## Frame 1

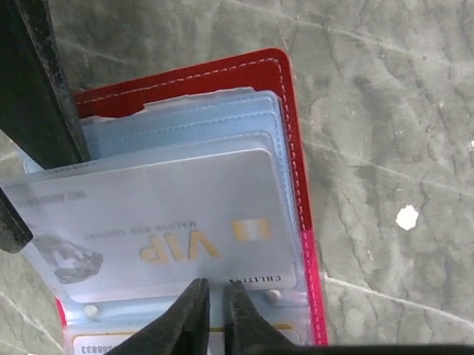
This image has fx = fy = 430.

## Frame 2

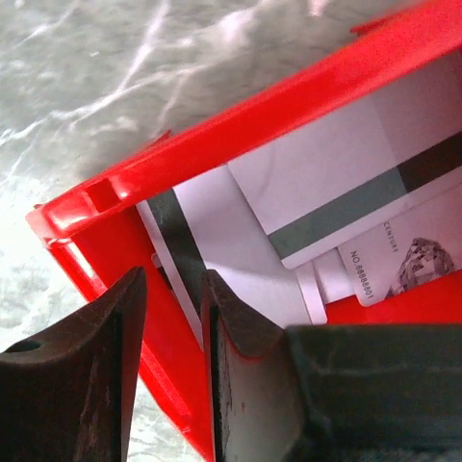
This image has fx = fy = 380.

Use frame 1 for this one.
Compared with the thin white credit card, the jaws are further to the right in the image.
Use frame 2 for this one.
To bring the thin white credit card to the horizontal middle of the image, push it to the left.
